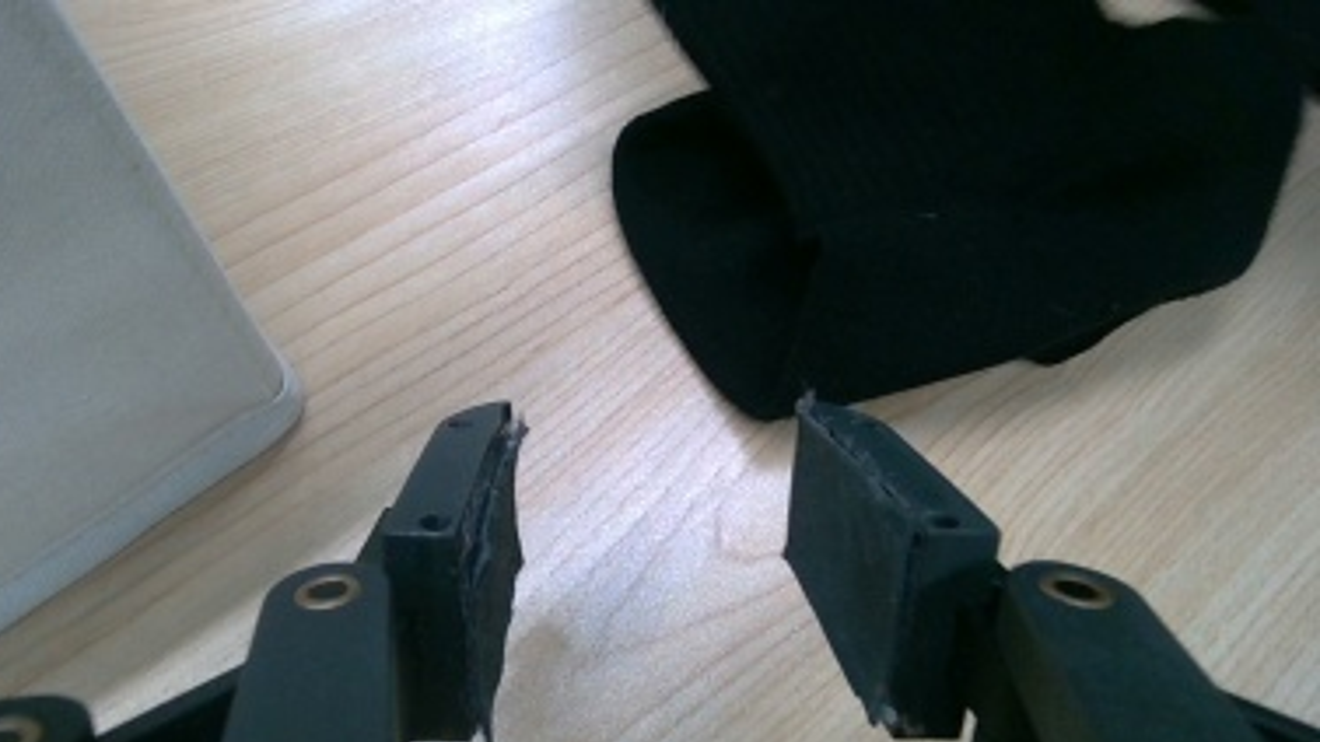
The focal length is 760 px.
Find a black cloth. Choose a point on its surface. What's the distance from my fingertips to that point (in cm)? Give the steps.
Where the fingertips would meet: pixel (643, 471), depth ≈ 11.4 cm
Black cloth: pixel (957, 176), depth ≈ 18.2 cm
Forward = object depth − fingertip depth = 18.2 − 11.4 = 6.8 cm
Right of the fingertips ≈ 8.2 cm
Down from the fingertips ≈ -6.6 cm
Total distance = √(forward² + right² + down²) = √(6.8² + 8.2² + (-6.6)²) = 12.5 cm
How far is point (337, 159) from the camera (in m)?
0.193
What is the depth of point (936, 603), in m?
0.073
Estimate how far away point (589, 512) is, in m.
0.144
